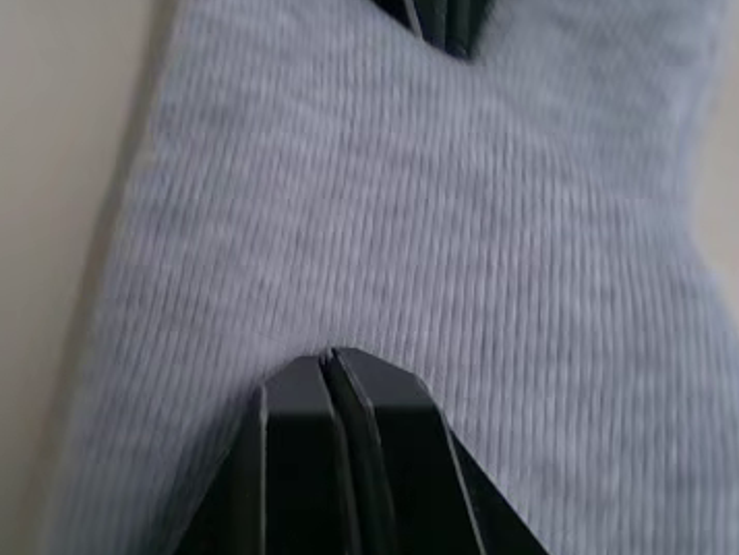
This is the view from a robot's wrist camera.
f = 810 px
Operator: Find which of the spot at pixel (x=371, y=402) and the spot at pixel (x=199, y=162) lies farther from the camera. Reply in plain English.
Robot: In this photo, of the spot at pixel (x=371, y=402) and the spot at pixel (x=199, y=162), the more distant one is the spot at pixel (x=199, y=162).
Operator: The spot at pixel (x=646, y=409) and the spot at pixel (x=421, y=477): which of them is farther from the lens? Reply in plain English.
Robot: Of the spot at pixel (x=646, y=409) and the spot at pixel (x=421, y=477), the more remote from the camera is the spot at pixel (x=646, y=409).
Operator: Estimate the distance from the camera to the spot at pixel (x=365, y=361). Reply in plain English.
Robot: In this image, the depth of the spot at pixel (x=365, y=361) is roughly 89 mm.
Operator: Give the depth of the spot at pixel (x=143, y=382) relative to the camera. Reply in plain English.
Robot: In camera coordinates, the spot at pixel (x=143, y=382) has a depth of 86 mm.
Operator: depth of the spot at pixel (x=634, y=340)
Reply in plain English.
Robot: The spot at pixel (x=634, y=340) is at a depth of 101 mm.
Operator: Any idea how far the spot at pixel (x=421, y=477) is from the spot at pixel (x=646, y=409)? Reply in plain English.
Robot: As the crow flies, the spot at pixel (x=421, y=477) to the spot at pixel (x=646, y=409) is 39 mm.
